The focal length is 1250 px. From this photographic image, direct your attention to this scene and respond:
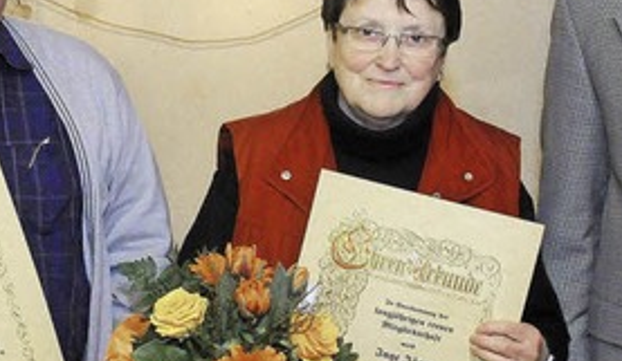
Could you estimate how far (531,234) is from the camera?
1797mm

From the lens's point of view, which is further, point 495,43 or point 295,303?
point 495,43

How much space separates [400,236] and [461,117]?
261 mm

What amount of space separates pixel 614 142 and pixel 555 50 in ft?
0.63

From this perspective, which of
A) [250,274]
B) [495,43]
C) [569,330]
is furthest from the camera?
[495,43]

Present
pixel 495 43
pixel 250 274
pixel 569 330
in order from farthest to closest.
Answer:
pixel 495 43 > pixel 569 330 > pixel 250 274

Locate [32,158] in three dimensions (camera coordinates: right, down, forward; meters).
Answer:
(-0.41, -0.03, 1.81)

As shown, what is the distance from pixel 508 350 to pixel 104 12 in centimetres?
473

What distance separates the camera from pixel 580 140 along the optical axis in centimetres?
202

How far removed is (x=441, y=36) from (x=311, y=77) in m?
3.93

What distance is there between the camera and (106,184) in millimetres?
1877

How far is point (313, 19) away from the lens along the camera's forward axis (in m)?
5.75

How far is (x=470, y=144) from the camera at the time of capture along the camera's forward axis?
6.37 ft

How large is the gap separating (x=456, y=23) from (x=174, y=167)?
4396mm

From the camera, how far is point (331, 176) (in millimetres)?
1813

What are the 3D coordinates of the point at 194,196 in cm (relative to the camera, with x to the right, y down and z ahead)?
(-58, 8, 624)

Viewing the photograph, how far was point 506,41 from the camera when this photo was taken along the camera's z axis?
538cm

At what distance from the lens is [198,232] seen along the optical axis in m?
1.96

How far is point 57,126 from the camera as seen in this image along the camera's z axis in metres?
1.84

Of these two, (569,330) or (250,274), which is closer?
(250,274)

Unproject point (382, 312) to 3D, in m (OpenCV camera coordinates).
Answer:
(0.10, 0.19, 1.82)

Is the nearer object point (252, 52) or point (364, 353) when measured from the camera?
point (364, 353)

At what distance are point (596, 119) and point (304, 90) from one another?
3940 millimetres
